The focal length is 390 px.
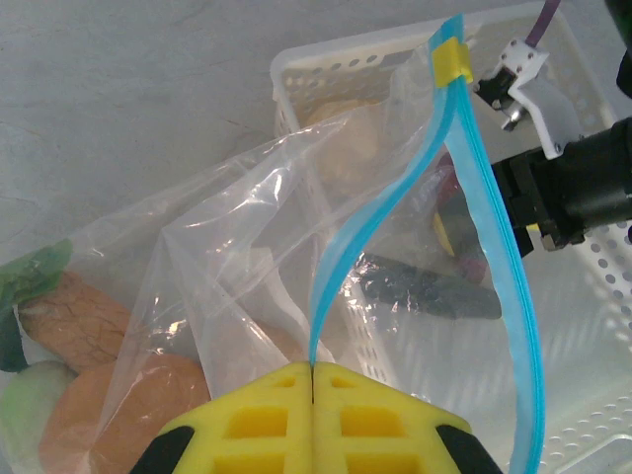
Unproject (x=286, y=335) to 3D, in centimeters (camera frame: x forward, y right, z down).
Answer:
(29.3, -1.8, 7.3)

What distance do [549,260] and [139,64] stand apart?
0.400 metres

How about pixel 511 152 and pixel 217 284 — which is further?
pixel 511 152

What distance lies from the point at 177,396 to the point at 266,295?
0.093 meters

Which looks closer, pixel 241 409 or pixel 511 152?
pixel 241 409

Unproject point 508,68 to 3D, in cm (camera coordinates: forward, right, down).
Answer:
(24.3, 12.5, -10.7)

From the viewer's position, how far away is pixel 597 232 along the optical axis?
36.3cm

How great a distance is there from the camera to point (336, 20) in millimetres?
371

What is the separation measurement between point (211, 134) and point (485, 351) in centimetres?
29.1

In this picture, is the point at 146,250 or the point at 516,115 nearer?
the point at 516,115

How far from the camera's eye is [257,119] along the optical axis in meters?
0.332

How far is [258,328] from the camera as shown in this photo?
11.36 inches

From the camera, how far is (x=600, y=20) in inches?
17.31

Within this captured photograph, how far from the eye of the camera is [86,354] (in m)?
0.258

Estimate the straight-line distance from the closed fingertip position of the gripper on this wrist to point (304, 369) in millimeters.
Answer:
10

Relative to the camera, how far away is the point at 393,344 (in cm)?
31.0

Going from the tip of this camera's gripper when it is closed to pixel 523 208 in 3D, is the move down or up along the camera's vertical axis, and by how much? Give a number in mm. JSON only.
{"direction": "up", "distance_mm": 53}

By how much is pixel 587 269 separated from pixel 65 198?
451 mm

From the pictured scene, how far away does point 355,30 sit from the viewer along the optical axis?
0.372 m

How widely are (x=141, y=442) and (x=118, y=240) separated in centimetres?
14.0

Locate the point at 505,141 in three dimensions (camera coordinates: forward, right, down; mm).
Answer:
(375, 190, -94)

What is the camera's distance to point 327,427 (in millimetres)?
64

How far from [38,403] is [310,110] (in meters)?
0.284

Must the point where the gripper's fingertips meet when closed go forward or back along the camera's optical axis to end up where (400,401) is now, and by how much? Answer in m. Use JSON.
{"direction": "back", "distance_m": 0.021}

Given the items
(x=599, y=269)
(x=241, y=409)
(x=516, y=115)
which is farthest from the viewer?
(x=599, y=269)

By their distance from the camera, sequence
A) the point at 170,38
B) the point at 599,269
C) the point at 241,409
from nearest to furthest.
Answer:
the point at 241,409
the point at 170,38
the point at 599,269

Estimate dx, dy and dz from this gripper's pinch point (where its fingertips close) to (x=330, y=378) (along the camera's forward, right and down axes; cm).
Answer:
(-1.2, 0.3, -0.6)
